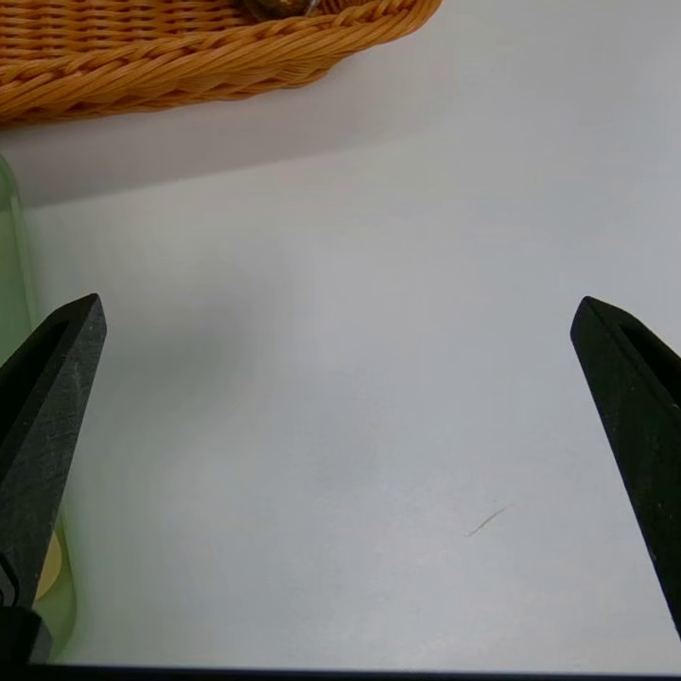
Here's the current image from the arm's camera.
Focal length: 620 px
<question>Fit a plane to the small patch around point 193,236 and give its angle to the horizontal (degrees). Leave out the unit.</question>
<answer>0</answer>
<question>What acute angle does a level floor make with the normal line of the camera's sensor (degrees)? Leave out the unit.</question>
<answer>77</answer>
